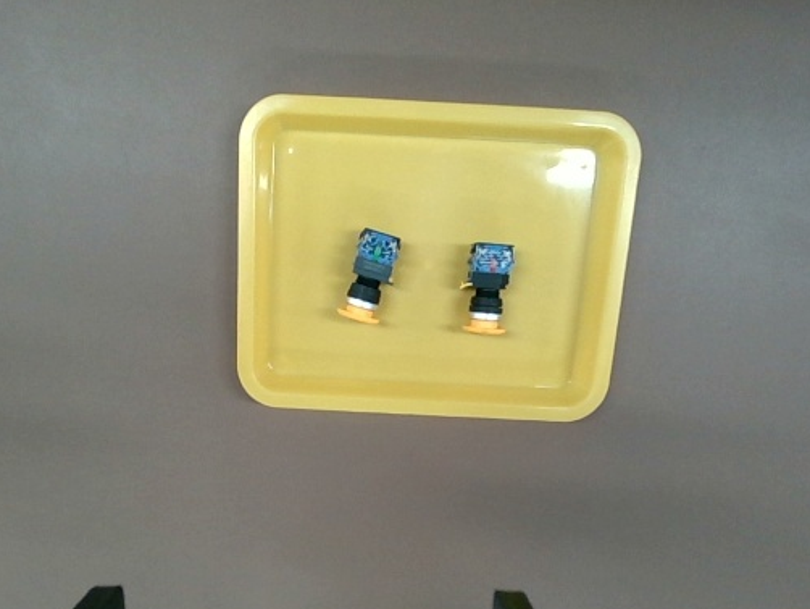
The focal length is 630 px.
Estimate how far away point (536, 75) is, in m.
0.524
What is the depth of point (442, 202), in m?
0.549
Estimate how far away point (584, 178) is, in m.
0.543
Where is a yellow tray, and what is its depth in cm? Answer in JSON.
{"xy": [446, 176], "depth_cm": 54.4}
